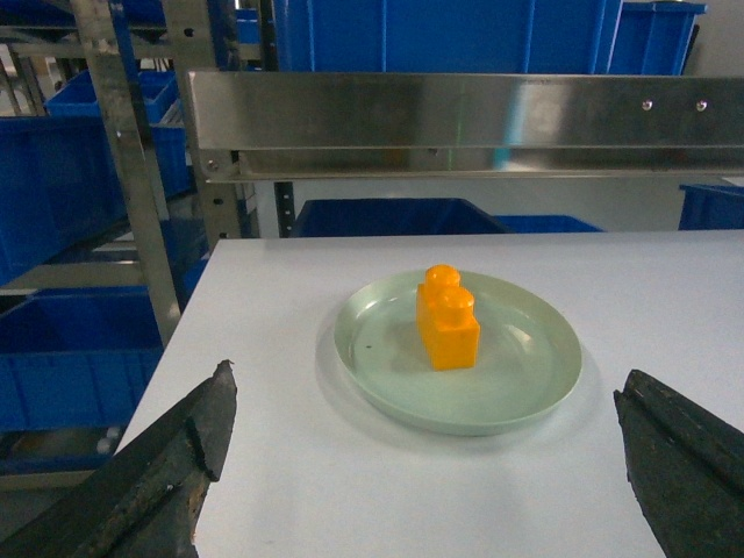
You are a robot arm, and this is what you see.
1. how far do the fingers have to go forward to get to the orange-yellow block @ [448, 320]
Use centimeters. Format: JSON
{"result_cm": 19.4}
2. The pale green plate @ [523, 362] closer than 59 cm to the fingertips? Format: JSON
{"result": true}
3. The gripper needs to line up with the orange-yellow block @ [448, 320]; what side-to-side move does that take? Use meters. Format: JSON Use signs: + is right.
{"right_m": 0.034}
